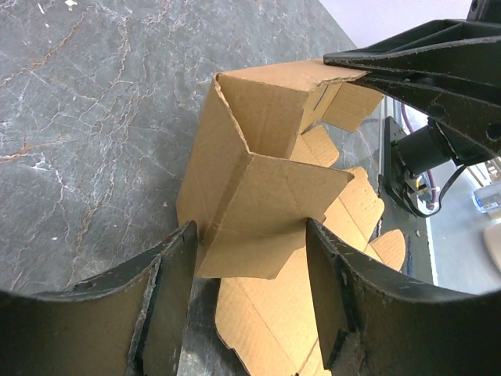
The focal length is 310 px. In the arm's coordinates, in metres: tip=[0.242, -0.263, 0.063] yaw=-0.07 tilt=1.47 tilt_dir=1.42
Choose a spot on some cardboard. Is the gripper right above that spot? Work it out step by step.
Cardboard: at (249, 192)
Spot straight below the gripper: (250, 228)
Offset right in the image ≈ -0.017 m
Offset up in the image ≈ 0.003 m
Image right, in the arm's axes = (cos(yaw), sin(yaw)) = (cos(-0.07), sin(-0.07)) = (0.998, -0.070)
Image up, in the arm's axes = (-sin(yaw), cos(yaw)) = (0.070, 0.998)
Move = offset right * image right + offset up * image up = -0.017 * (0.998, -0.070) + 0.003 * (0.070, 0.998) = (-0.017, 0.004) m
Goal = tip + move = (0.242, -0.263) + (-0.017, 0.004) = (0.225, -0.259) m
Length of the move = sqrt((-0.017)^2 + 0.004^2) = 0.017 m
Lined up (within 0.02 m)? 0.017 < 0.02, so yes
